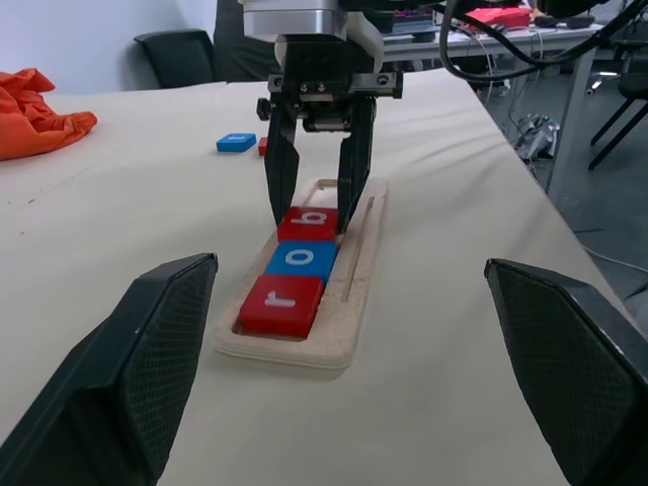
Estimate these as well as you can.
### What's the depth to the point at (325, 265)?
7.5 inches

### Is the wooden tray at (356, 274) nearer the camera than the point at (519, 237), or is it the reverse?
the wooden tray at (356, 274)

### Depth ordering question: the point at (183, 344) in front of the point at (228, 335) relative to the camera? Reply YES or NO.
YES

